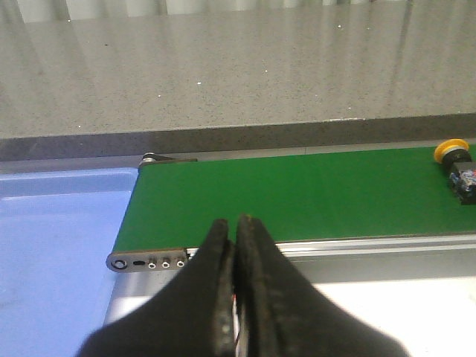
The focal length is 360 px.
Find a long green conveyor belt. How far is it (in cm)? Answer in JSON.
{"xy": [379, 193], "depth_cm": 41.8}
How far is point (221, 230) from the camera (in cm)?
11.3
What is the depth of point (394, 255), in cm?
38.0
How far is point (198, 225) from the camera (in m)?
0.396
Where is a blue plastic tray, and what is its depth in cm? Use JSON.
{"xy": [62, 217], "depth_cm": 51.9}
